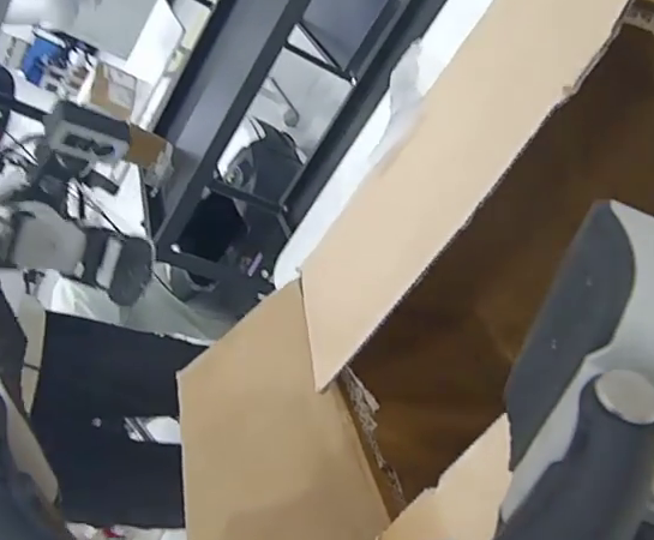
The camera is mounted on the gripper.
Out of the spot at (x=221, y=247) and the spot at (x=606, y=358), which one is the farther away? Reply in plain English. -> Of the pair the spot at (x=221, y=247) and the spot at (x=606, y=358), the one farther out is the spot at (x=221, y=247).
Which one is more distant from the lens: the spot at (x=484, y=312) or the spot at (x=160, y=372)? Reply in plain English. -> From the camera's viewpoint, the farther of the spot at (x=484, y=312) and the spot at (x=160, y=372) is the spot at (x=160, y=372).
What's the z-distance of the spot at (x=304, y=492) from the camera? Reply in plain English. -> The camera depth at the spot at (x=304, y=492) is 307 mm.
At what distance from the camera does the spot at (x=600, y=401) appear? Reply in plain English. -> The camera sees the spot at (x=600, y=401) at a depth of 75 mm.
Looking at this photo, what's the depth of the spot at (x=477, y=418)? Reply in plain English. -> The spot at (x=477, y=418) sits 373 mm from the camera.
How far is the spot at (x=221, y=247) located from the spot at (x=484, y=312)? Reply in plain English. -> The spot at (x=484, y=312) lies at a distance from the spot at (x=221, y=247) of about 1026 mm.
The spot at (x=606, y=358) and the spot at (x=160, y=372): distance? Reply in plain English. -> Between the spot at (x=606, y=358) and the spot at (x=160, y=372), the distance is 1048 mm.
